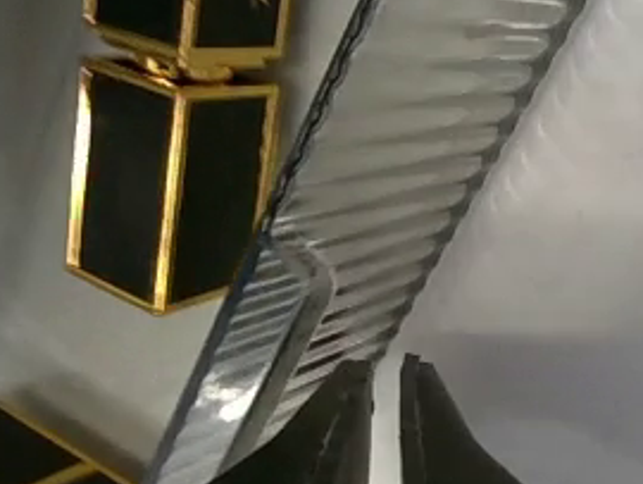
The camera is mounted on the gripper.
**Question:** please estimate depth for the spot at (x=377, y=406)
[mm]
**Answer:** Approximately 168 mm.

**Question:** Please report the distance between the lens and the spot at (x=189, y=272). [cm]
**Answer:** I'd say 16.1 cm.

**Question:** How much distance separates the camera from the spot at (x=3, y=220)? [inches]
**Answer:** The spot at (x=3, y=220) sits about 9.1 in away.

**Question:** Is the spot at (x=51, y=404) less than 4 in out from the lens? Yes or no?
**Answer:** no

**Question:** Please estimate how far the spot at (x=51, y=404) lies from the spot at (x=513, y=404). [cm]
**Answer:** 12.7 cm

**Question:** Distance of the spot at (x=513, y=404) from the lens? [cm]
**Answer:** Maybe 15.2 cm.

